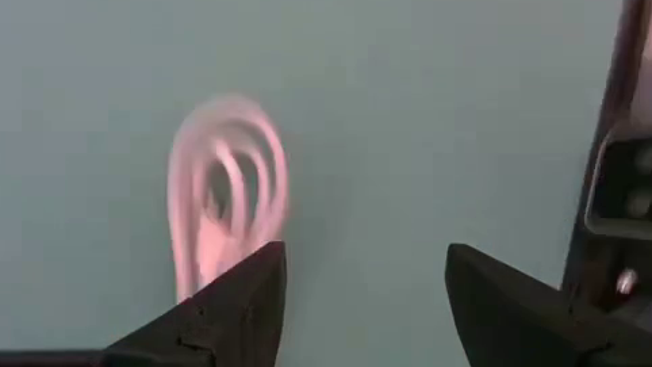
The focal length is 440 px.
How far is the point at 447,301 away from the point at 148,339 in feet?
0.539

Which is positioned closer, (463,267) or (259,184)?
(463,267)

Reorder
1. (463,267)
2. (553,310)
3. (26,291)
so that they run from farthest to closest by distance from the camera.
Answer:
(26,291), (463,267), (553,310)

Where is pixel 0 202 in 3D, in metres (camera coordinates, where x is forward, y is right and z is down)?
(0.148, -0.110, 0.006)

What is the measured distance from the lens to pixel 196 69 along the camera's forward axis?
0.172m

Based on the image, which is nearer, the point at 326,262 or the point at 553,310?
the point at 553,310

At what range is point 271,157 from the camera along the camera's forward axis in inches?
7.01

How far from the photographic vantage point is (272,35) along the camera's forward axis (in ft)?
0.602

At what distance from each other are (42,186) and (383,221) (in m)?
0.132

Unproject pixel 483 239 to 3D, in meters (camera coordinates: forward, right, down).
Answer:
(0.208, 0.075, 0.026)

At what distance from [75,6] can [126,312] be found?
113mm

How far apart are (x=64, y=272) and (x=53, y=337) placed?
2.2 cm

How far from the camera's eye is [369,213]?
192 millimetres

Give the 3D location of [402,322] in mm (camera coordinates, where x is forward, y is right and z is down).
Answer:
(193, 34, 62)

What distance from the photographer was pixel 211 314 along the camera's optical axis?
2.65 inches

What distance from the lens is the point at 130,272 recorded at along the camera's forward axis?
0.160 m

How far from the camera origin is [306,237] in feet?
0.596

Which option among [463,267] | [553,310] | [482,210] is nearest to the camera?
[553,310]

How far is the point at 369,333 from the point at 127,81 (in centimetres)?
14.1

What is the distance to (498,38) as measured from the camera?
225 mm

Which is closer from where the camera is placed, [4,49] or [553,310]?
[553,310]

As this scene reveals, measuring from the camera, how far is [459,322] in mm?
97
